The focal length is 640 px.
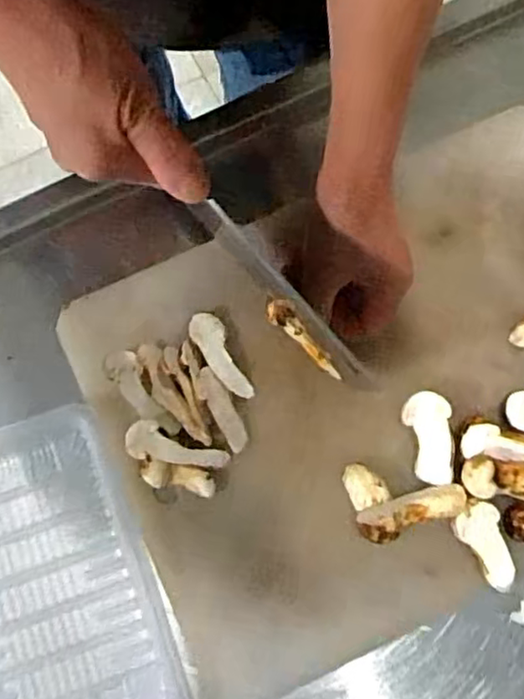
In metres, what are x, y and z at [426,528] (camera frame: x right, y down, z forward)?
(0.106, 0.116, 0.419)

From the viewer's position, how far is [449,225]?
45.6 centimetres

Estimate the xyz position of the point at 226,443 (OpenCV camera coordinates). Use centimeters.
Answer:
(-2.4, 6.2, 42.4)

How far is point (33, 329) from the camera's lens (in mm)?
449

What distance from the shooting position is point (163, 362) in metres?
0.421

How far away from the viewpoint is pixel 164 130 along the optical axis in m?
0.312

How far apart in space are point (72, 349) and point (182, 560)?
158 mm

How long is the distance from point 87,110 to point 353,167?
147 mm

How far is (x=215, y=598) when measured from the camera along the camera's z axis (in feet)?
1.364

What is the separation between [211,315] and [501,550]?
0.236m

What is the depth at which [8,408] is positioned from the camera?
433 millimetres

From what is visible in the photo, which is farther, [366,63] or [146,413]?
[146,413]

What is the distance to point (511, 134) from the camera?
467 millimetres

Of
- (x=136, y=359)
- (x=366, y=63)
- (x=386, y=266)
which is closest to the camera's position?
(x=366, y=63)

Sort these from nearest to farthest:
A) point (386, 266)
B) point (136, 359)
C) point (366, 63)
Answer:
point (366, 63)
point (386, 266)
point (136, 359)

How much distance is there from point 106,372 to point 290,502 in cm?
14.9

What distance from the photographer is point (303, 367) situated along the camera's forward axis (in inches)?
17.41

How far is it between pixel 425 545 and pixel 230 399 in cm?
15.7

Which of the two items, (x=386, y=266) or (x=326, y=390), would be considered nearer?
(x=386, y=266)

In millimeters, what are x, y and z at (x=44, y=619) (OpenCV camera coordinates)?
(-139, 173, 411)

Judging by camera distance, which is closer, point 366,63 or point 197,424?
point 366,63

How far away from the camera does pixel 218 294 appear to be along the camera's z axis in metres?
0.444

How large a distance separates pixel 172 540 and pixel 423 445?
173 mm
